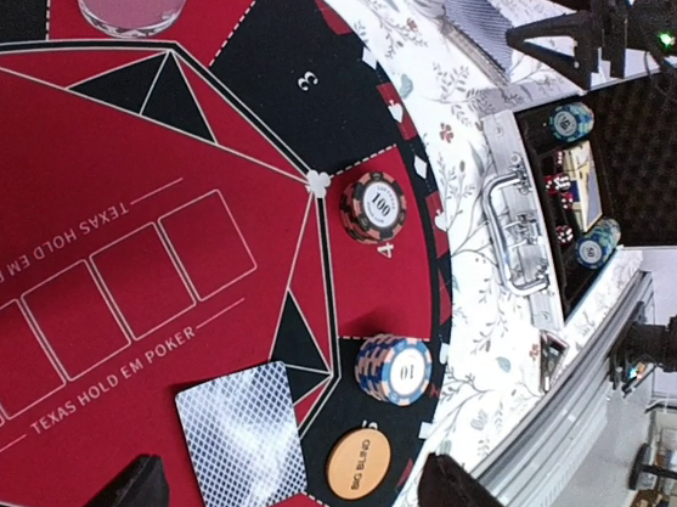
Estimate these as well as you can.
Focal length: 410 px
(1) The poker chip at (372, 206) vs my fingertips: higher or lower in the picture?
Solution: The poker chip at (372, 206) is higher in the picture.
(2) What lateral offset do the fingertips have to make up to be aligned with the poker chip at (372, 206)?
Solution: 44 mm right or so.
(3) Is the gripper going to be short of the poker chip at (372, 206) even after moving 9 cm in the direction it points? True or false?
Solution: true
